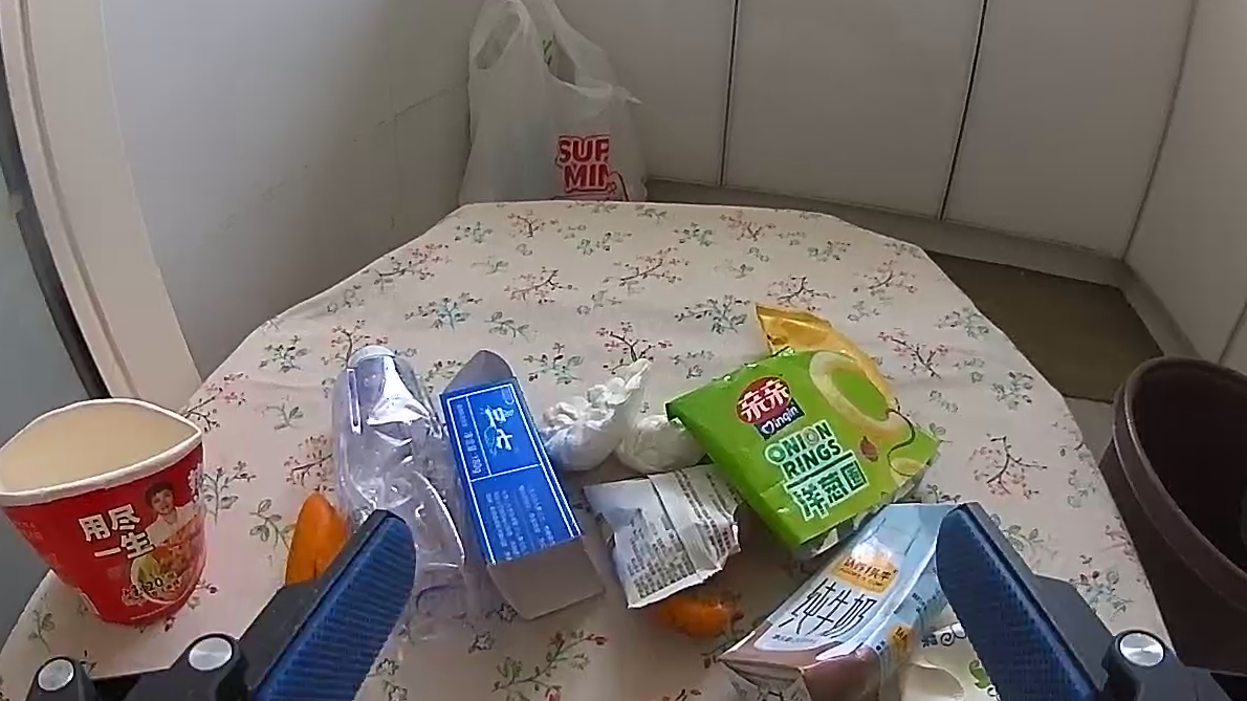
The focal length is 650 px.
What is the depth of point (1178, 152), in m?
0.86
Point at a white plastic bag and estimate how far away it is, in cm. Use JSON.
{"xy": [553, 116], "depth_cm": 90.8}
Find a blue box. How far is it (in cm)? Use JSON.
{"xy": [511, 483], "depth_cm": 26.4}
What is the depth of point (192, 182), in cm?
45.8
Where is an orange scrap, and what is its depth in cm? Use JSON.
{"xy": [695, 614], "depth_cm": 25.2}
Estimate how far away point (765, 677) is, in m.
0.22
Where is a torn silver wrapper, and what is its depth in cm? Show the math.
Pixel: (674, 530)
Endpoints: (610, 549), (736, 497)
Size in pixels = √((736 - 610)² + (549 - 497)²) = 136 px
Real size ≈ 6.2 cm
Depth = focal length × real size / size in pixels = 650 × 6.2 / 136 = 29.6 cm
